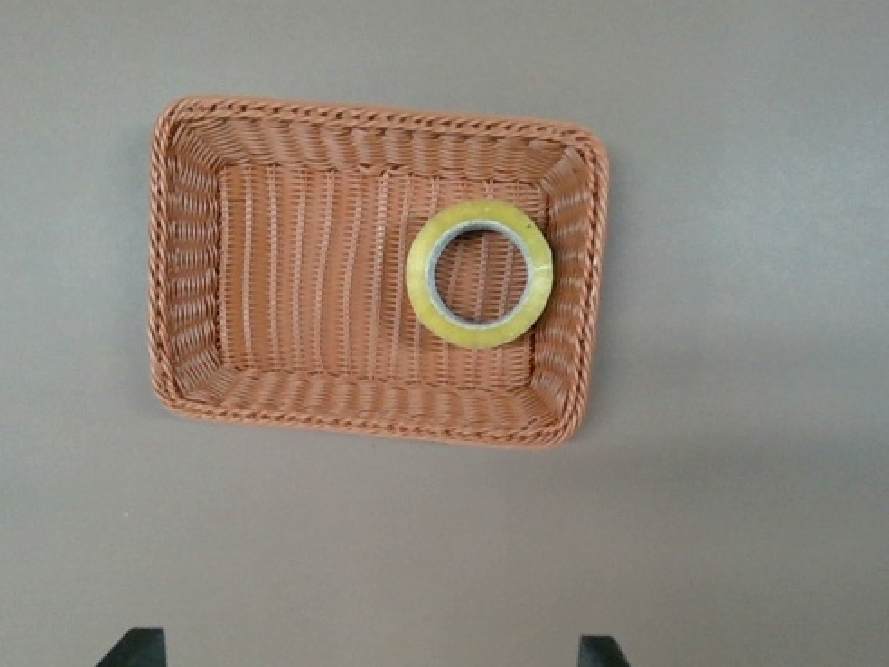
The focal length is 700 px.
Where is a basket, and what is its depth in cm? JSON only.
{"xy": [286, 257], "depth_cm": 58.9}
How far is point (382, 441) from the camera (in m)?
0.615
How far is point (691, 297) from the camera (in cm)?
58.8
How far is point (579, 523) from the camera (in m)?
0.621
